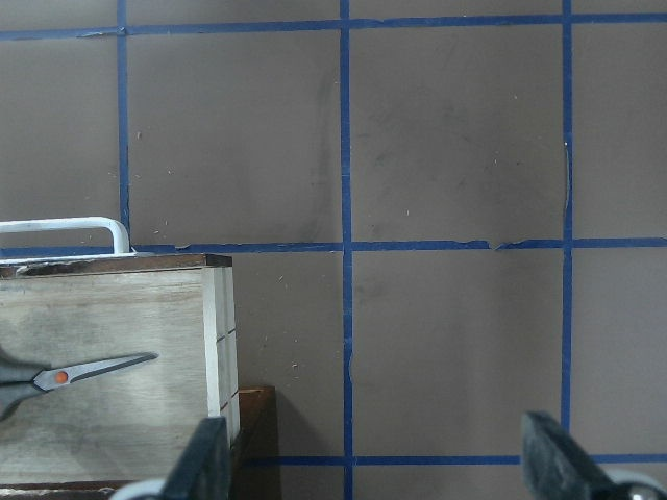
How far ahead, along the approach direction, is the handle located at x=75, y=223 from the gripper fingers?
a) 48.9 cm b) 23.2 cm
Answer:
b
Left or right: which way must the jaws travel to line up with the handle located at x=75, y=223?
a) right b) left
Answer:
b
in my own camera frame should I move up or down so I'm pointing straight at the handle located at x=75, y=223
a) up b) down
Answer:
a
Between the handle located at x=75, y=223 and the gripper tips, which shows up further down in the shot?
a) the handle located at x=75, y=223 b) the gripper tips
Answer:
b
